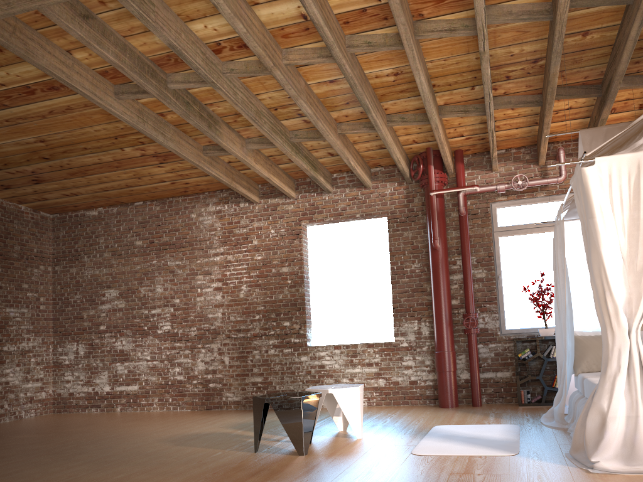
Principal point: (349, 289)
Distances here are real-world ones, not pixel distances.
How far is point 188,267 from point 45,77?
3863mm

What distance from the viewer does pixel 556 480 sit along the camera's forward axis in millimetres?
3433

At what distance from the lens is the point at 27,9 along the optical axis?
3.48 metres

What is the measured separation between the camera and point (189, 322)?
861cm

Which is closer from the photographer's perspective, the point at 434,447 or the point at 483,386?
the point at 434,447

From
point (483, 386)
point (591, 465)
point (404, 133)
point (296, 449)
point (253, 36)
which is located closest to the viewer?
point (591, 465)

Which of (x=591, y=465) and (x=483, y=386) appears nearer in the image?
(x=591, y=465)

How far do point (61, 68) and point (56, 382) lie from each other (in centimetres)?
614

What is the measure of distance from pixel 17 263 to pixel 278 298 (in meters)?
4.29

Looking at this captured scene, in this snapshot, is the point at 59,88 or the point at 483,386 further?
the point at 483,386

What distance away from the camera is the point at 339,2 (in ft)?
14.2

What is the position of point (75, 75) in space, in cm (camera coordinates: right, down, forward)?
(-242, -188, 489)

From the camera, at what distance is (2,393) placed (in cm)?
834

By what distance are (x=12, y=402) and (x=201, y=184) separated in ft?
14.5

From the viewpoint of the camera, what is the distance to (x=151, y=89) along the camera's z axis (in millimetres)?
4986

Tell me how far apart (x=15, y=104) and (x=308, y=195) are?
3.82 m

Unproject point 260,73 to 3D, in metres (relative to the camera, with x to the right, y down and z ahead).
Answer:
(-0.82, -1.97, 5.07)

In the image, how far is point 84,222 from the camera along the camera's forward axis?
931 centimetres

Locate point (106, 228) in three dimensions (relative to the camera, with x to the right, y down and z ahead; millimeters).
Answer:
(-4024, -1007, 9176)

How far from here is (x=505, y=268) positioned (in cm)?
742

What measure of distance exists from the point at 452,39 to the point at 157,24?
8.07ft

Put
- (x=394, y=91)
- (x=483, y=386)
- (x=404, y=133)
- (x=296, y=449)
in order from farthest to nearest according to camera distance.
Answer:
(x=483, y=386), (x=404, y=133), (x=394, y=91), (x=296, y=449)

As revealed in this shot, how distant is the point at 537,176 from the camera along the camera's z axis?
7.30 meters
